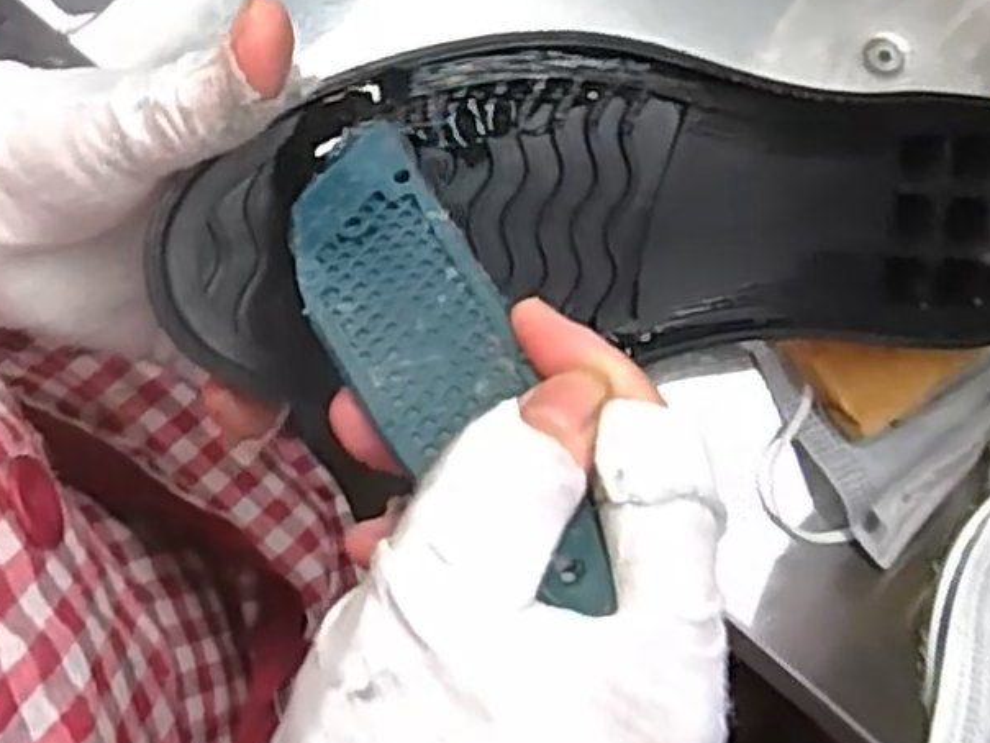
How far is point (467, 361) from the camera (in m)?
0.217
